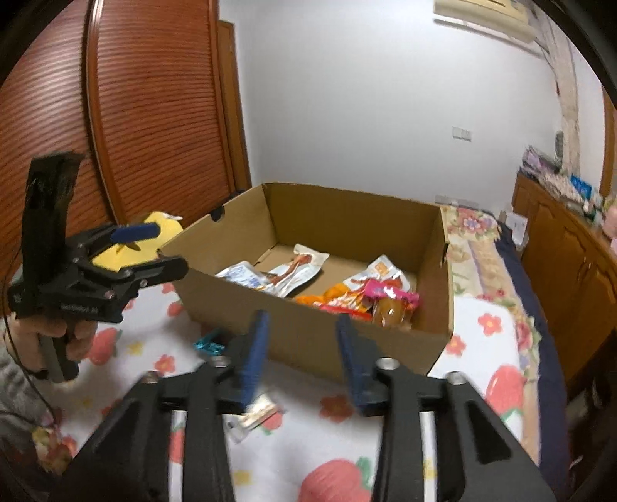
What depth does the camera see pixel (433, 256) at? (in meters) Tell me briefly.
The distance from the camera to pixel (433, 256) is 0.26 meters.
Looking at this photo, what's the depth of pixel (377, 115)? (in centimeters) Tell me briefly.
Pixel (377, 115) lies at roughly 158 centimeters from the camera.
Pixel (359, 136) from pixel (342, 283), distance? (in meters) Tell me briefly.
A straight line from pixel (359, 136) to pixel (342, 283) would be 1.79 meters long.
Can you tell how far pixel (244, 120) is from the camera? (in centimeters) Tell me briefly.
The z-distance from the camera to pixel (244, 120) is 200 centimeters.
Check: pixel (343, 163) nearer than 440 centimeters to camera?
yep
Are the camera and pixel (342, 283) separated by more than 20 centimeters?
yep
